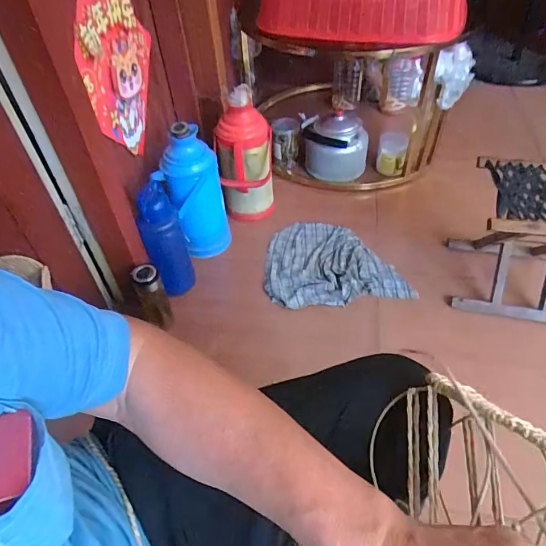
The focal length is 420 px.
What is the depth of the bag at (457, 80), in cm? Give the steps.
Edges: (455, 44), (451, 108)
Real size ≈ 19.2 cm
Size in the image = sqrt((455 - 451)^2 + (108 - 44)^2) = 64 px
Depth = focal length * real size / size in the image = 420 * 19.2 / 64 = 126.0 cm
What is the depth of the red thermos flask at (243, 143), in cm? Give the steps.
Edges: (241, 83), (246, 220)
Real size ≈ 39.6 cm
Size in the image = sqrt((246 - 241)^2 + (220 - 83)^2) = 137 px
Depth = focal length * real size / size in the image = 420 * 39.6 / 137 = 121.4 cm
